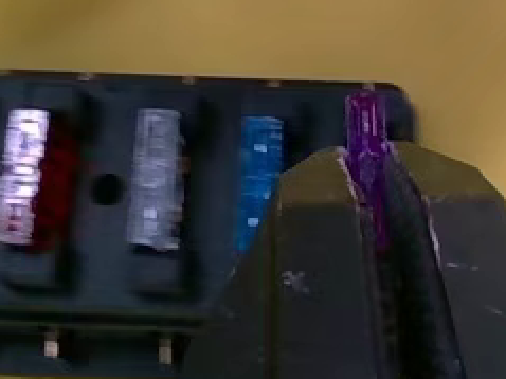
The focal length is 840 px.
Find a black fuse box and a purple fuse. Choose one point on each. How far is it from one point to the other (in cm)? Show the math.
Black fuse box: at (92, 303), depth ≈ 12.7 cm
Purple fuse: at (365, 113), depth ≈ 11.6 cm
Difference across the image ≈ 5.0 cm
Depth difference = 12.7 − 11.6 = 1.1 cm
Total distance = √(difference across the image² + depth difference²) = √(5.0² + 1.1²) = 5.1 cm
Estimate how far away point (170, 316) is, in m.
0.127
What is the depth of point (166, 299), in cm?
12.7
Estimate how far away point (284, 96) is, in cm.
13.8
